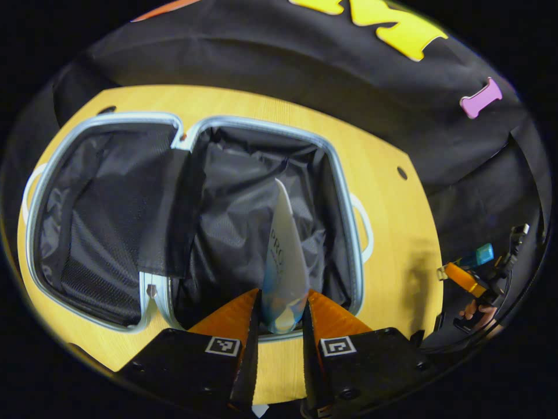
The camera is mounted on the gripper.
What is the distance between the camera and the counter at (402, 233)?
14.5in.
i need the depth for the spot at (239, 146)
10.7in.
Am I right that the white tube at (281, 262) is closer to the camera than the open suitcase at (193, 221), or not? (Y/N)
Y.
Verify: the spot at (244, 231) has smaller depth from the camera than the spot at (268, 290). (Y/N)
N.
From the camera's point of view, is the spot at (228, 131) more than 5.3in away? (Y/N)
Y.
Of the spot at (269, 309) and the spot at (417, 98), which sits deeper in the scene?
The spot at (417, 98).
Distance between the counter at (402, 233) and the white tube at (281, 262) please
15.6in.
